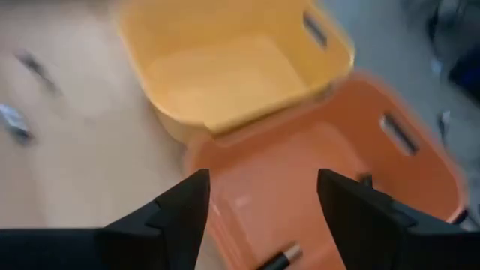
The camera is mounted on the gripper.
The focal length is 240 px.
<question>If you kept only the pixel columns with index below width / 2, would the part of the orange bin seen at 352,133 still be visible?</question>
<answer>No</answer>
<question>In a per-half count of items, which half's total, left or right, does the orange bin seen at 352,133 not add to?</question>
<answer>Left</answer>
